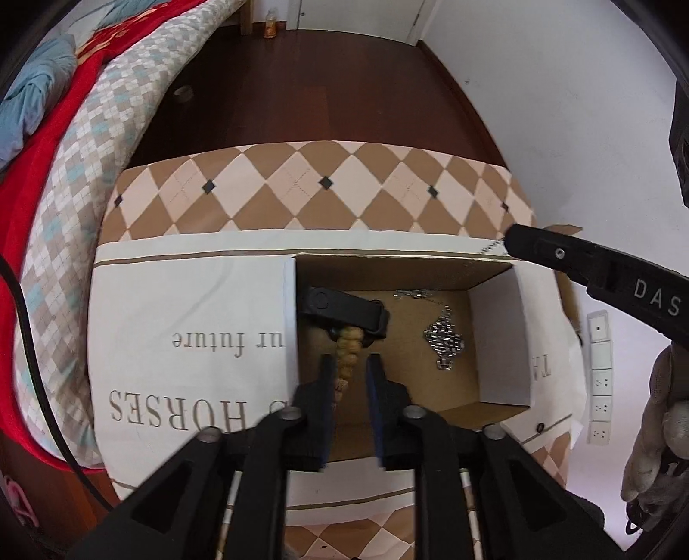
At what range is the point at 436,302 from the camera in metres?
0.239

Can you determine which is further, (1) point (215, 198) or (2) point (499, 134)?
(2) point (499, 134)

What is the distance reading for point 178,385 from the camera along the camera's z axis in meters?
0.178

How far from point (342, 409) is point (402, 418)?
14.3 cm

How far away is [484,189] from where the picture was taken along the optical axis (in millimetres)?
298

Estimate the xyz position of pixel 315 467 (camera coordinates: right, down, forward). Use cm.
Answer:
(-0.9, 4.8, 6.1)

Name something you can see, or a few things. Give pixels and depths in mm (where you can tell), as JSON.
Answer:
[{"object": "cardboard box", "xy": [500, 345], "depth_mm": 201}, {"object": "limp wooden bead bracelet", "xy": [347, 354]}]

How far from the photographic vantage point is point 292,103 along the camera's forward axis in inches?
33.44

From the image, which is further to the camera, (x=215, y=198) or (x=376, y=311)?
(x=215, y=198)

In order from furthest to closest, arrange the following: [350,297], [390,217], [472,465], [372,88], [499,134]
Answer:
[372,88] → [499,134] → [390,217] → [350,297] → [472,465]

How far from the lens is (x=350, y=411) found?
7.90 inches

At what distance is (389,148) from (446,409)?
289 mm

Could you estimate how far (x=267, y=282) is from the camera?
21.5 cm

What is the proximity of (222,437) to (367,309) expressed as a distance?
126 millimetres

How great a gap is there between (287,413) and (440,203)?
0.889 ft

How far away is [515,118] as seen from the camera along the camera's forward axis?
2.492 ft

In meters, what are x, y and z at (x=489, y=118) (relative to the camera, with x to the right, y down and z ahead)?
(0.675, -0.819, 0.910)

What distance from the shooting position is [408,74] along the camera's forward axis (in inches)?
42.70
